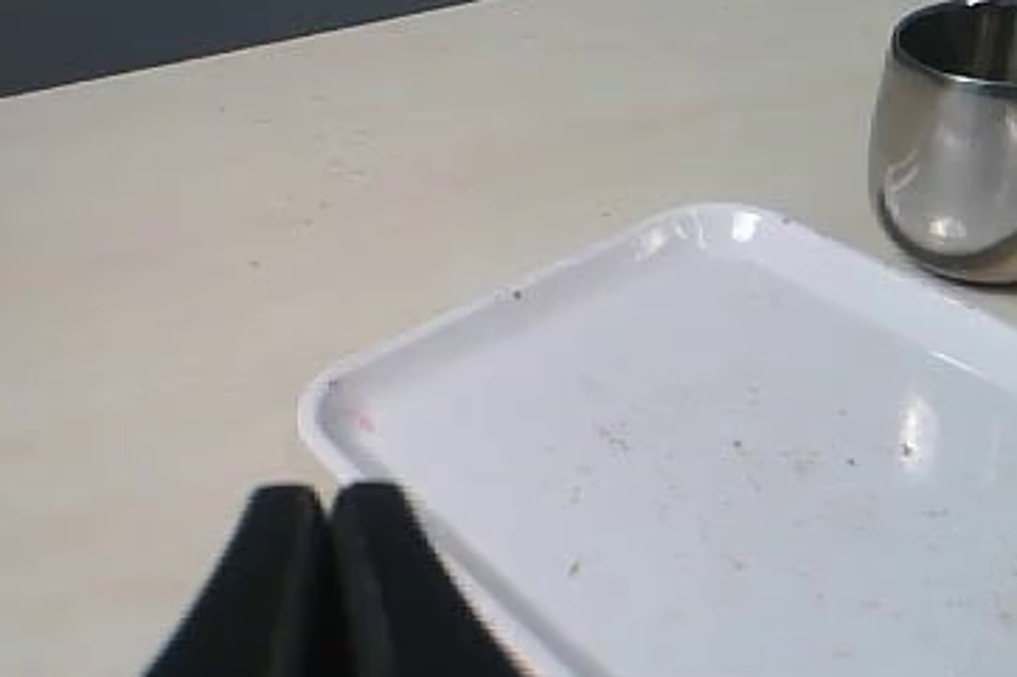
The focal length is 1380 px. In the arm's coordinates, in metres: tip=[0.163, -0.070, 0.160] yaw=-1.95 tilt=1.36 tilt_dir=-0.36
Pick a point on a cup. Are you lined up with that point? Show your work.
Cup: pixel (1004, 136)
Where the gripper would land if lowered straight down: below the image
Gap right in the image ~ 0.207 m
Gap up in the image ~ 0.302 m
Image right, in the arm's axes = (cos(yaw), sin(yaw)) = (cos(-1.95), sin(-1.95)) = (-0.370, -0.929)
Image up, in the arm's axes = (-sin(yaw), cos(yaw)) = (0.929, -0.370)
Move = gap right * image right + gap up * image up = 0.207 * (-0.370, -0.929) + 0.302 * (0.929, -0.370) = (0.204, -0.304) m
Target = tip + move = (0.163, -0.070) + (0.204, -0.304) = (0.367, -0.374) m
Distance to move = sqrt(0.204**2 + (-0.304)**2) = 0.366 m
Lined up (within 0.02 m)? 0.366 >= 0.02, so no
